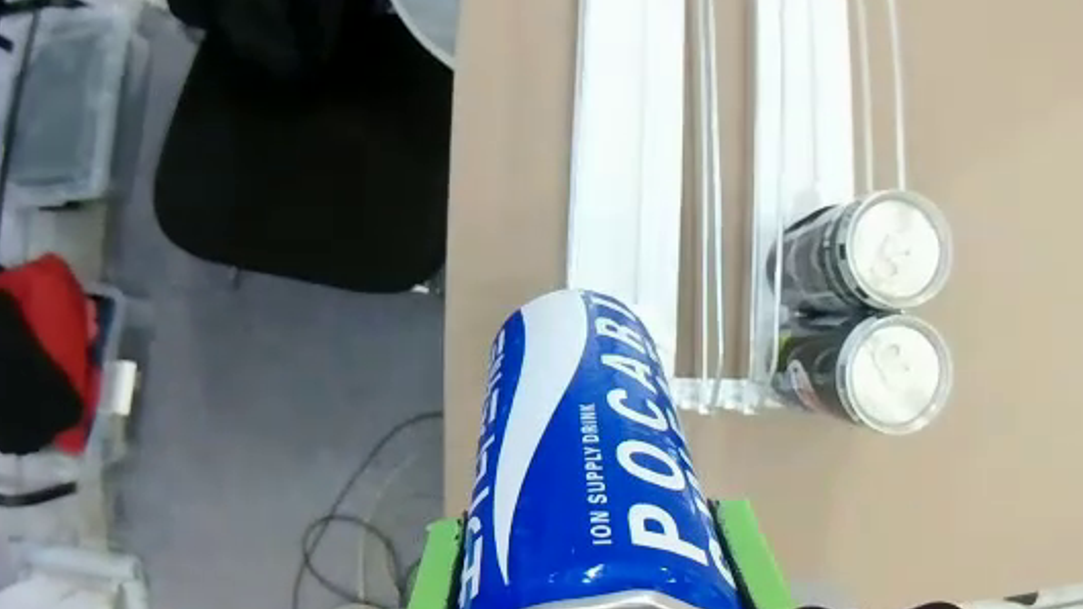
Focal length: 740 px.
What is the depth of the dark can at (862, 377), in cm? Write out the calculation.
Real size ≈ 4.7 cm
Opposite edges: (862, 321), (862, 424)
Size in pixels = 424 - 321 = 103 px
Distance = focal length × real size / size in pixels = 740 × 4.7 / 103 = 33.8 cm
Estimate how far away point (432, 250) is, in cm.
96.6
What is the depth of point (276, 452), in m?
1.37
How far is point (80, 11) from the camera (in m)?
1.19
